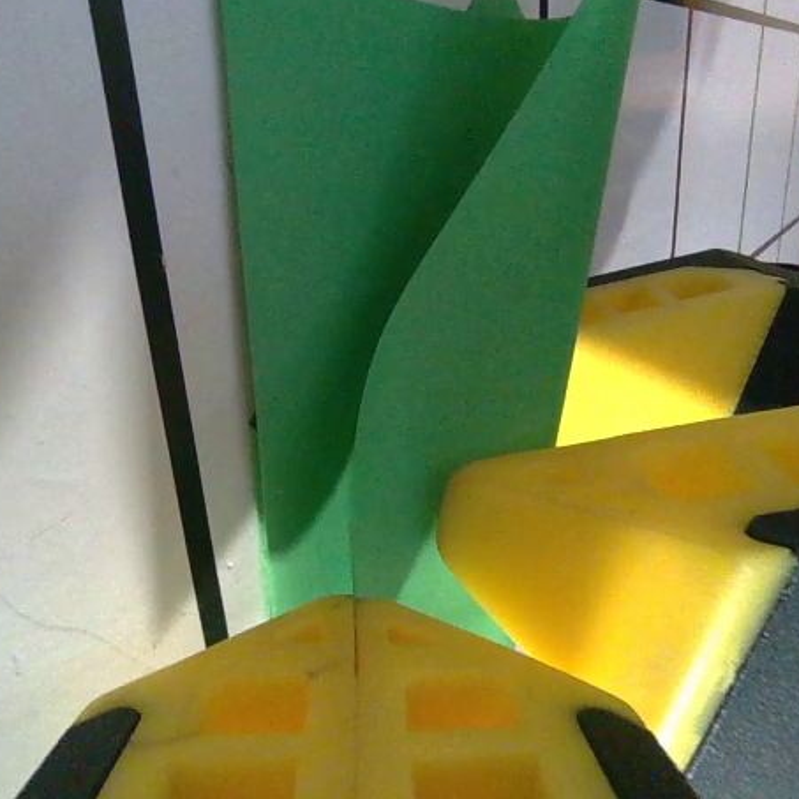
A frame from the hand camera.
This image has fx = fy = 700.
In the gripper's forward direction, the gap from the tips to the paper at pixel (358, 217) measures 0.029 m.
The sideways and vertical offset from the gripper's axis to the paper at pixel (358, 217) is 0.001 m right and 0.049 m up.
